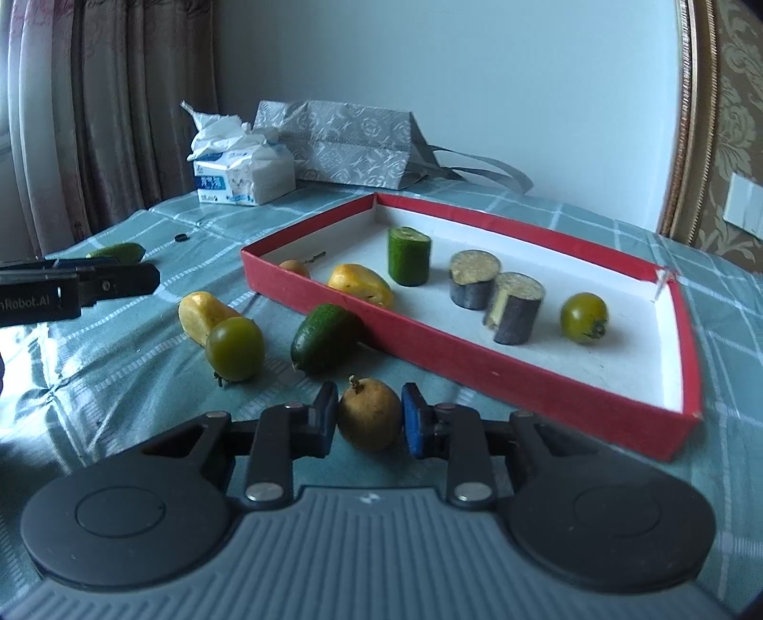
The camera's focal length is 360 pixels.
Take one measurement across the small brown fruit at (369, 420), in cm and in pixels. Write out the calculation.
Physical size ≈ 2.8 cm
Endpoints: (367, 452), (373, 378)
Size in the image = √((373 − 367)² + (452 − 378)²) = 74 px
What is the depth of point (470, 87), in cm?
61.5
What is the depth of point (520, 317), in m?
0.202
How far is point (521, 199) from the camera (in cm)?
49.1
